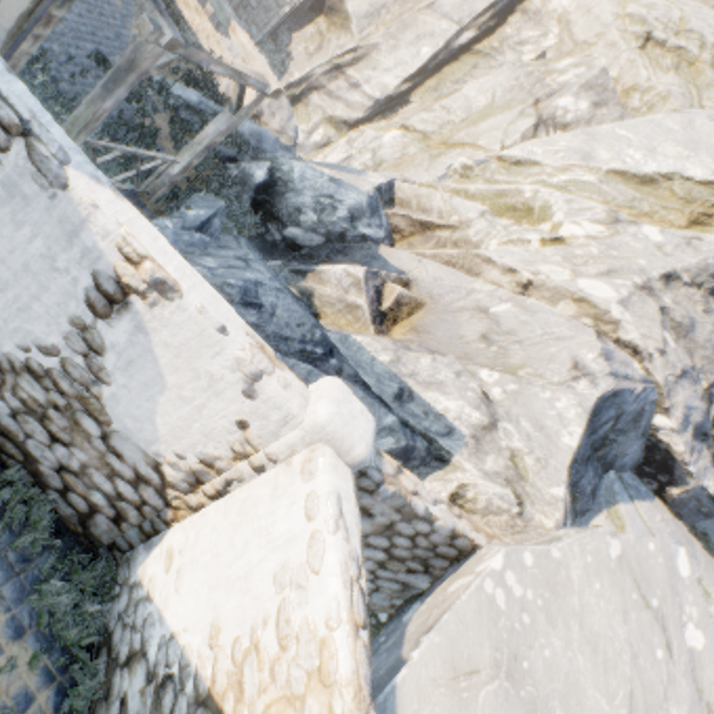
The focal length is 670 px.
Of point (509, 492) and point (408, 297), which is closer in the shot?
point (509, 492)

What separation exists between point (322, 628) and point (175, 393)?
233cm

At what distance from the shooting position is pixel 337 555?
203 inches

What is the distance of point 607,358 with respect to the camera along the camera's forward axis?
1195 cm

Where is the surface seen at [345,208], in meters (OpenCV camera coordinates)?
(-0.35, -3.29, 14.98)

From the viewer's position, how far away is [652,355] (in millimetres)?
13640

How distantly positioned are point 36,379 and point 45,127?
232 centimetres

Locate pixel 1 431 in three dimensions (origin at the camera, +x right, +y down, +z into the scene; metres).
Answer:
(-3.59, 0.75, 6.30)

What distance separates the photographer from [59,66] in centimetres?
1158

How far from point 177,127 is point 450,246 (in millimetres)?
6819

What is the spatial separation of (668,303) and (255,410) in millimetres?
11424

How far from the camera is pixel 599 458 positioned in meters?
13.0

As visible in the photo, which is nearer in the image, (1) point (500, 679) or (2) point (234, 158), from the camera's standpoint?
(1) point (500, 679)

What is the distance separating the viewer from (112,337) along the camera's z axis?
5.65m

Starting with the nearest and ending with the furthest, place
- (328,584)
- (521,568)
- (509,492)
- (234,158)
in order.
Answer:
(328,584)
(521,568)
(509,492)
(234,158)

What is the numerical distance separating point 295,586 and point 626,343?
1034cm

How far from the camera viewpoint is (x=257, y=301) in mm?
9028

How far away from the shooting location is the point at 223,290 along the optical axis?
858 cm

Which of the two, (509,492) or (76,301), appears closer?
(76,301)

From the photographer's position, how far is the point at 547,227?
16433 mm

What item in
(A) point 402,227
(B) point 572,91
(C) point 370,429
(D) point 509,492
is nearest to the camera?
(C) point 370,429

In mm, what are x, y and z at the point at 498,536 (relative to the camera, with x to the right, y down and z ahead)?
(1589, 2103, 8295)

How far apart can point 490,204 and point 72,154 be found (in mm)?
13937
